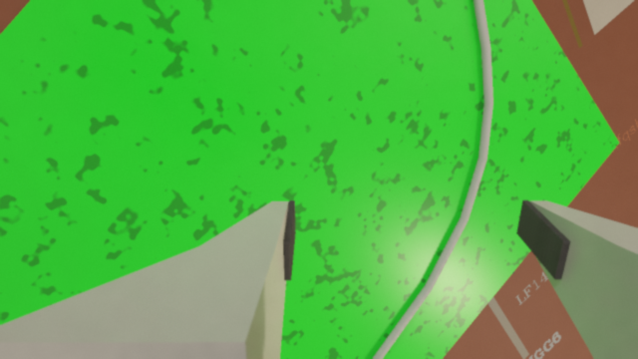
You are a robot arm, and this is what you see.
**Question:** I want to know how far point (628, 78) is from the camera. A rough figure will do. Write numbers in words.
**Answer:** Two hundred fifty-eight millimetres.

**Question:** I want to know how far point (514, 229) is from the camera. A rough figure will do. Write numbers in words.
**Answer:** Two hundred fifty-seven millimetres.

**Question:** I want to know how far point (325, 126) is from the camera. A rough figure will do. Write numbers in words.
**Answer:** One hundred ninety-nine millimetres.

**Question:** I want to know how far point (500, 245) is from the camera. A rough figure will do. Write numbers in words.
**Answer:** Two hundred fifty-seven millimetres.

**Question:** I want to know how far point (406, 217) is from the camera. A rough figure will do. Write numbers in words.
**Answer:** Two hundred twenty-eight millimetres.

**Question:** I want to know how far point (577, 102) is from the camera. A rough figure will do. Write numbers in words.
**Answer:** Two hundred forty-eight millimetres.

